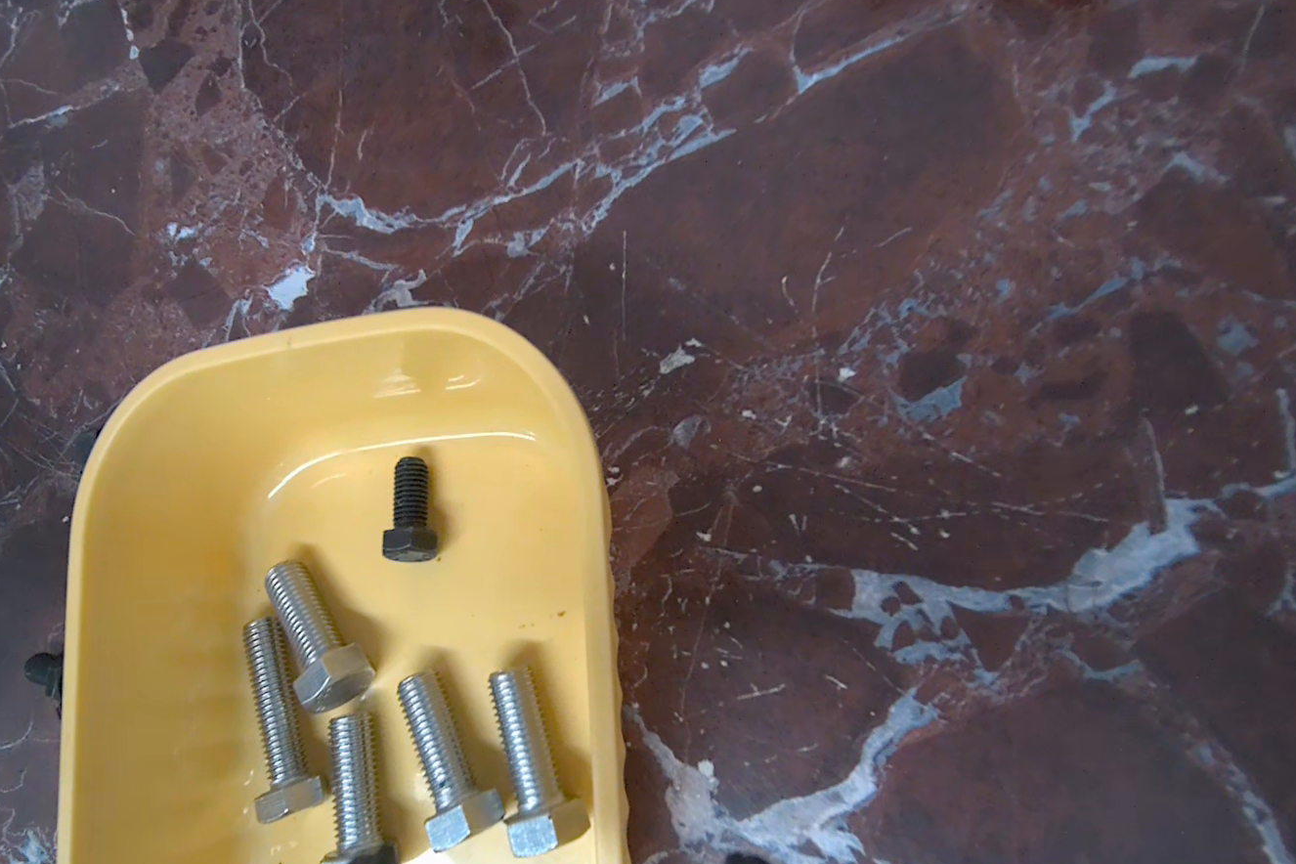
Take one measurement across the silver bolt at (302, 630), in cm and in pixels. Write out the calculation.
True span ~ 5.2 cm
Edge pixels: (267, 575), (348, 702)
Span in the image = sqrt((348 - 267)**2 + (702 - 575)**2) = 151 px
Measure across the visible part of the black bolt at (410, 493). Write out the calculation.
True span ~ 3.4 cm
Edge pixels: (410, 456), (410, 561)
Span in the image = 561 - 456 = 105 px
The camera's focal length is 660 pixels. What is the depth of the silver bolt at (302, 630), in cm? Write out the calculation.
Depth = focal length * true span / span in the image = 660 * 5.2 / 151 = 22.7 cm
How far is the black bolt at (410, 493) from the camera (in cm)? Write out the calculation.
Depth = focal length * true span / span in the image = 660 * 3.4 / 105 = 21.4 cm
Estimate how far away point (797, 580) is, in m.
0.20
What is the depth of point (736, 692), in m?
0.20
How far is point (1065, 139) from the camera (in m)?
0.19
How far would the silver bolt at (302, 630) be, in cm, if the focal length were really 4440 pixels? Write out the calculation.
Depth = focal length * true span / span in the image = 4440 * 5.2 / 151 = 152.9 cm
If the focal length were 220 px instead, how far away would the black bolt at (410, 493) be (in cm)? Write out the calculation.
Depth = focal length * true span / span in the image = 220 * 3.4 / 105 = 7.1 cm
